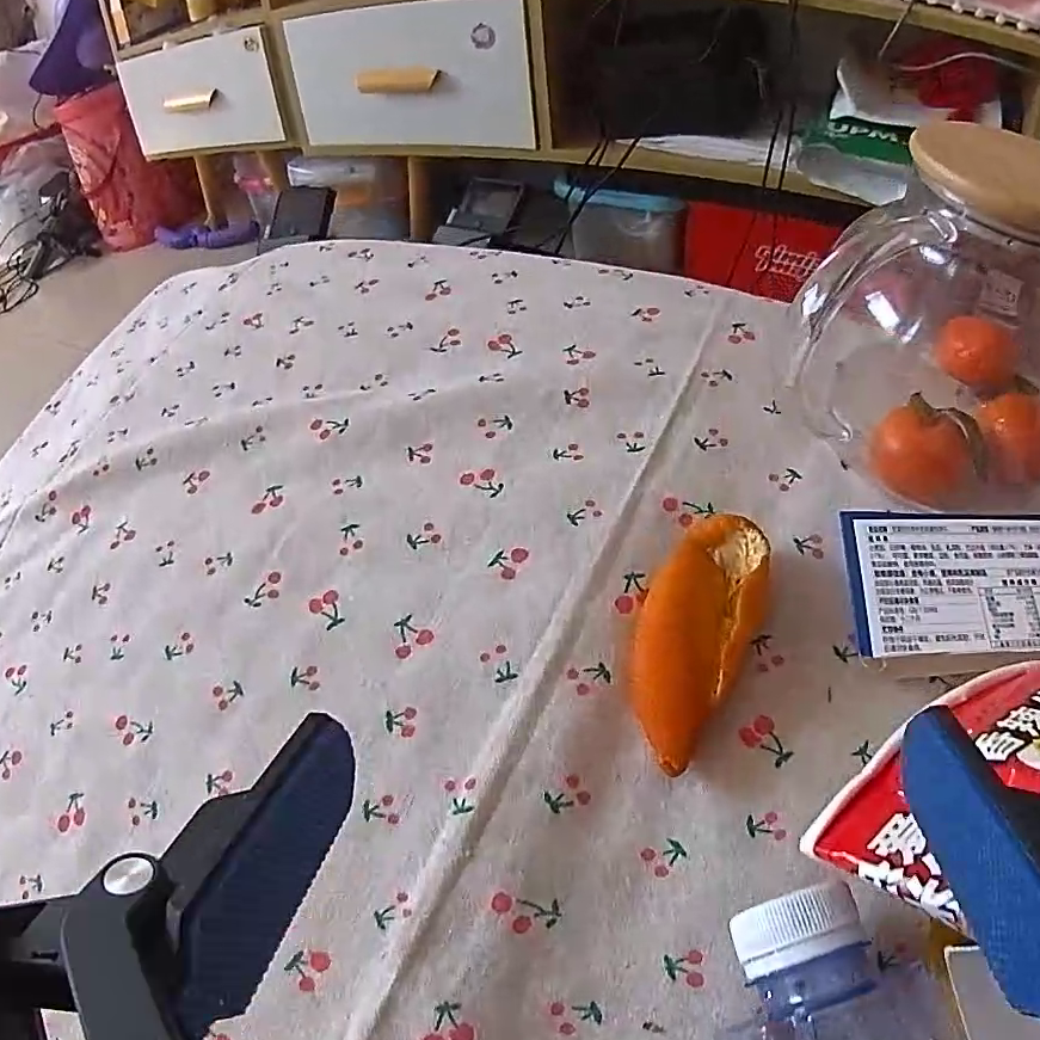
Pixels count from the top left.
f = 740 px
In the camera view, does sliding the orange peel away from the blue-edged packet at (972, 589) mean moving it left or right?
Left
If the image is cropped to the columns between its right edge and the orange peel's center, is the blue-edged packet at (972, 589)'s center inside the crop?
Yes
